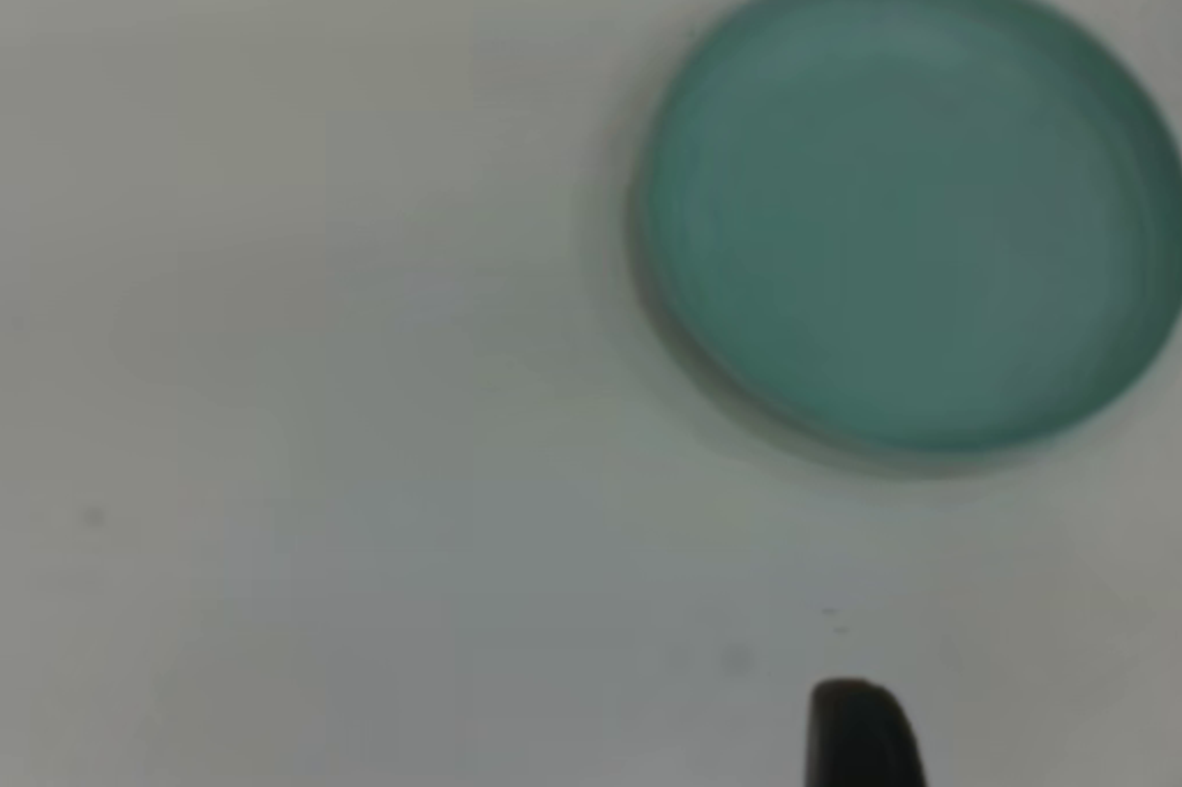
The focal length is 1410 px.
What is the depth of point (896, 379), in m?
0.50
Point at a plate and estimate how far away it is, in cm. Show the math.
Pixel: (915, 206)
Edges: (671, 88), (1167, 336)
Span in the image = sqrt((1167 - 671)^2 + (336 - 88)^2) = 555 px
Real span ≈ 19.9 cm
Distance = focal length * real span / span in the image = 1410 * 19.9 / 555 = 50.6 cm
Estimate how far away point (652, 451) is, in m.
0.48
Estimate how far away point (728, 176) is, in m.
0.52
